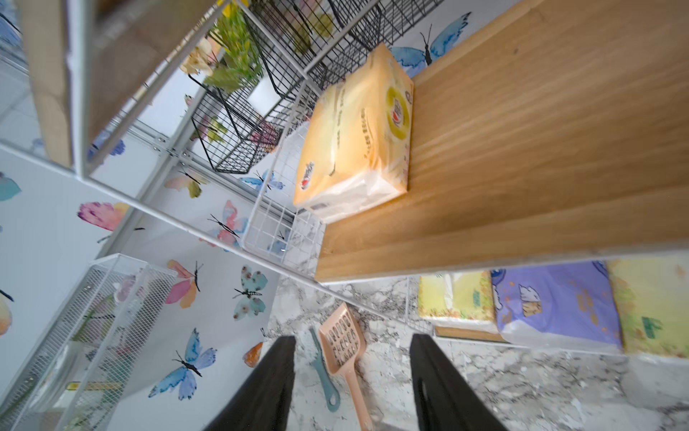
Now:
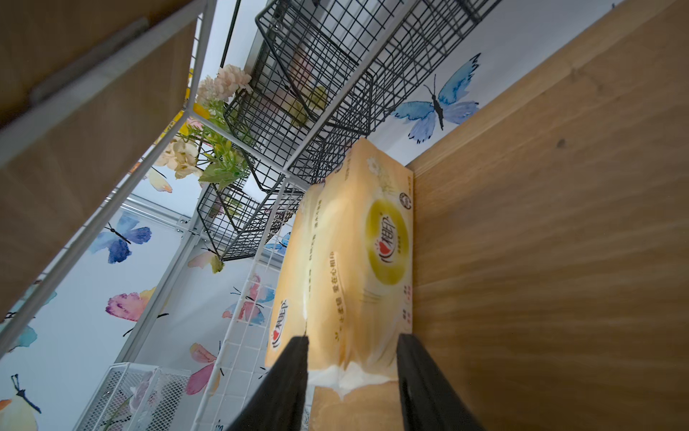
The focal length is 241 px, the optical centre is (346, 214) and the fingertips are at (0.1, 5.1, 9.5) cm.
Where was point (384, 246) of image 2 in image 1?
[396, 115]
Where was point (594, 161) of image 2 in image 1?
[530, 58]
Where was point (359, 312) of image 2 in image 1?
[381, 142]
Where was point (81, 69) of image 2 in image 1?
out of view
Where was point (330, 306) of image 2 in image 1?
[360, 142]
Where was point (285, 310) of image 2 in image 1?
[312, 167]
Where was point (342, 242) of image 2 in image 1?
[371, 102]
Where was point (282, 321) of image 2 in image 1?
[310, 173]
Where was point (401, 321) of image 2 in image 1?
[402, 160]
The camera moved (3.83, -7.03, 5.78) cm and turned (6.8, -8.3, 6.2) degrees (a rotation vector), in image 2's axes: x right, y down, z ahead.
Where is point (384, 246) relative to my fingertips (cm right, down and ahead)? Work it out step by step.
Same point in image 1: (396, 115)
Lens distortion: small, but non-square pixels can throw off triangulation
Depth by eye ~ 13.2 cm
Right of the camera ~ 2.1 cm
Down from the camera ~ 1.6 cm
Offset = (right, down, depth) - fingertips = (2.1, 1.6, 13.2) - (0.1, 5.1, 9.5) = (2.0, -3.5, 3.7) cm
Would closing now pinch that exact spot? no
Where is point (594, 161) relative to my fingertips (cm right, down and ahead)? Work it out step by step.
Same point in image 1: (530, 58)
Lens distortion: small, but non-square pixels can throw off triangulation
Depth by eye ~ 8.8 cm
Right of the camera = (x - centre x) * depth / focal length = (594 - 346) * 8.8 / 241 = 9.1 cm
Down from the camera = (y - centre y) * depth / focal length = (161 - 214) * 8.8 / 241 = -1.9 cm
Offset = (right, down, depth) - fingertips = (9.1, -1.9, 8.8) - (0.1, 5.1, 9.5) = (9.0, -7.0, -0.7) cm
Would closing now pinch that exact spot? no
